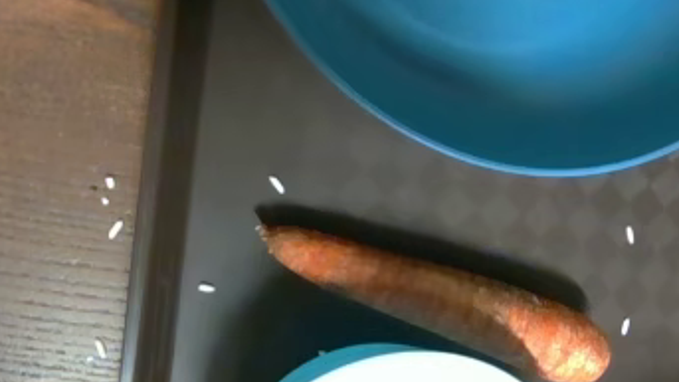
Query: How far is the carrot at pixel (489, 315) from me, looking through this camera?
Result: 21.8 centimeters.
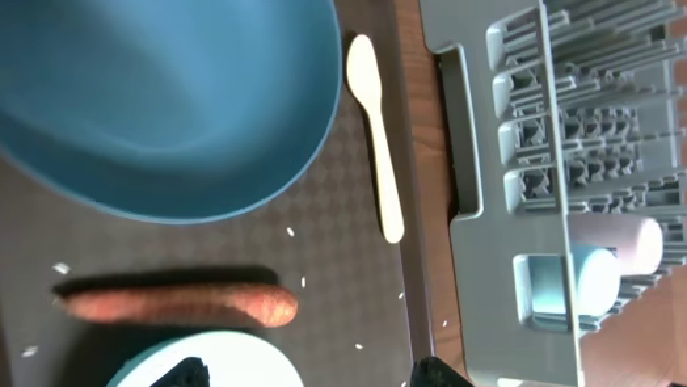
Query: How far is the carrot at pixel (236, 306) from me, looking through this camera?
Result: 24.6 centimeters.
